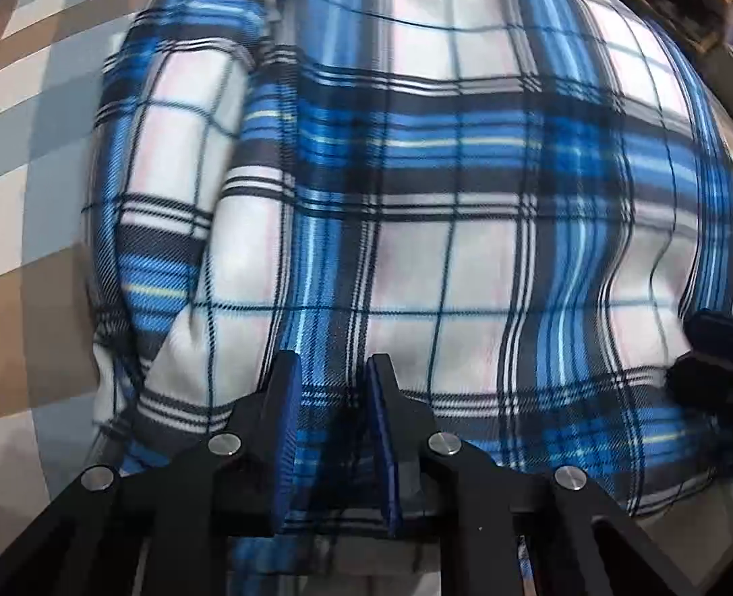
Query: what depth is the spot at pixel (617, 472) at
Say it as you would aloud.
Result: Twelve centimetres
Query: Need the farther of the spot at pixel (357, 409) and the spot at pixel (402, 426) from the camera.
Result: The spot at pixel (357, 409)
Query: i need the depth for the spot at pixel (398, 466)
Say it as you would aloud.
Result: Eight centimetres
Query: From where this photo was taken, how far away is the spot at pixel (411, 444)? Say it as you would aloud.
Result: Eight centimetres
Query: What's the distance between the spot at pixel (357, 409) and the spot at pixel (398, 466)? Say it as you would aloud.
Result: Five centimetres
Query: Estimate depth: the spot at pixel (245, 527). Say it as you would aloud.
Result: Six centimetres
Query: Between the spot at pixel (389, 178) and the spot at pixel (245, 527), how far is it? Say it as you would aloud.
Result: Eleven centimetres
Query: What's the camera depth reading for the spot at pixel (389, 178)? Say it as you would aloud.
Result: Thirteen centimetres
